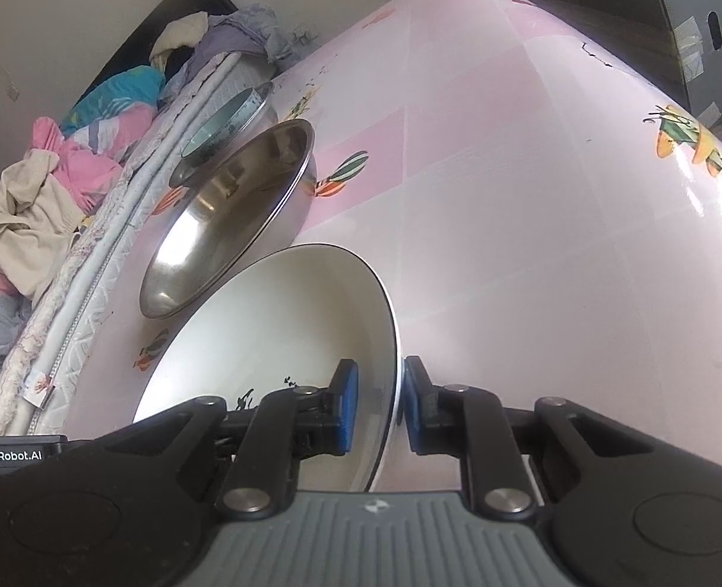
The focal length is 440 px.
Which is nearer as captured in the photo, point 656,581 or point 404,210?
point 656,581

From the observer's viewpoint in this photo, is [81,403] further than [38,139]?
No

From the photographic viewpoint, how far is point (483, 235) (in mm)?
194

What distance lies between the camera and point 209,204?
0.406 meters

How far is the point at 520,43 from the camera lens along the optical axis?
275 mm

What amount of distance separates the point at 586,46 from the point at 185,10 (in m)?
2.052

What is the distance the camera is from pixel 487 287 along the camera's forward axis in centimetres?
17.6

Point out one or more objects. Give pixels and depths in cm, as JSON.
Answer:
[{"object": "grey box", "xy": [667, 16], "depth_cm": 47.9}]

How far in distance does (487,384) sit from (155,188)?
1.075 meters

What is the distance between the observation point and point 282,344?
193 mm

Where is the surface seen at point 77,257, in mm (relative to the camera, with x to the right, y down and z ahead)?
(-582, -65, 778)

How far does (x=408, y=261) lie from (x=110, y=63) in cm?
236.4

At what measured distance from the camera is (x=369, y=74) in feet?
1.368

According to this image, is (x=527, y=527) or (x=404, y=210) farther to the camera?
(x=404, y=210)

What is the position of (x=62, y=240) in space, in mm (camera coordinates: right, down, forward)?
(-780, -126, 966)

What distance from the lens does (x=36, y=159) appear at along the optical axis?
3.205 ft

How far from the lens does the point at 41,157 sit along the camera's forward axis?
0.983 m

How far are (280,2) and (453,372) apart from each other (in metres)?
2.042
